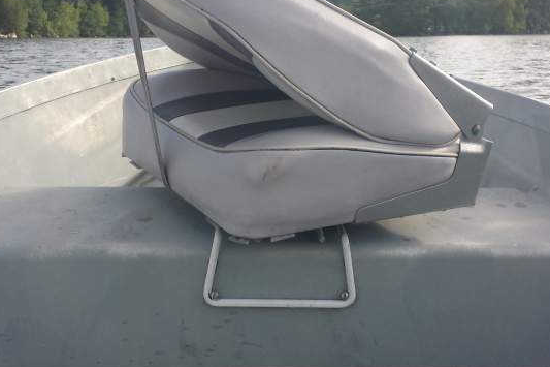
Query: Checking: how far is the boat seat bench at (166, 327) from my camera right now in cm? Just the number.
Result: 102.9
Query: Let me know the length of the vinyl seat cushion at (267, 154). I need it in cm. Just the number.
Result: 41.9
